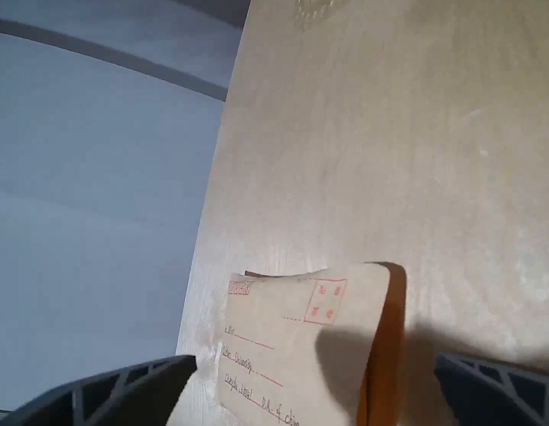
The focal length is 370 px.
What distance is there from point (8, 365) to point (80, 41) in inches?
50.49

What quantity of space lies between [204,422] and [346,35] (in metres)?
0.32

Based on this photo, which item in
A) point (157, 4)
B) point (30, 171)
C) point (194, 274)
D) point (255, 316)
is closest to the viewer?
point (255, 316)

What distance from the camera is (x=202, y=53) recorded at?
1727 millimetres

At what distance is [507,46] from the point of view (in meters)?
0.12

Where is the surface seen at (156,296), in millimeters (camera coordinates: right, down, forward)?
(-484, 327, 1502)

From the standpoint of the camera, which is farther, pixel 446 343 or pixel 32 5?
pixel 32 5

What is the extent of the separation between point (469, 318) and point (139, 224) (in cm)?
152.3

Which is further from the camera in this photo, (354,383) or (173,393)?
(354,383)

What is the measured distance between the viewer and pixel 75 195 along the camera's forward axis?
1299 millimetres

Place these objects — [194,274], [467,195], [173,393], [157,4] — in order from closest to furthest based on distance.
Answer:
1. [173,393]
2. [467,195]
3. [194,274]
4. [157,4]

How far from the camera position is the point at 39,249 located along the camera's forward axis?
1.36 metres

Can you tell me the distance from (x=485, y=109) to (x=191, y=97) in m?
1.47

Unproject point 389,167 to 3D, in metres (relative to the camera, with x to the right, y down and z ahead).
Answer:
(0.050, -0.021, 0.162)

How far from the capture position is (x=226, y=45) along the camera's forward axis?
1778 mm

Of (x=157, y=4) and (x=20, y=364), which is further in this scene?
(x=157, y=4)

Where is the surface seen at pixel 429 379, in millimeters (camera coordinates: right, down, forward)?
(51, 55, 113)

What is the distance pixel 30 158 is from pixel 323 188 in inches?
52.99

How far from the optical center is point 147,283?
1.50m

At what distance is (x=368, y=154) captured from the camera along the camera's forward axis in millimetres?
180

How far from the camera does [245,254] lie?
0.30 meters

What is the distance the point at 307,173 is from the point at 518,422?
189mm

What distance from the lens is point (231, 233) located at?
35.1cm
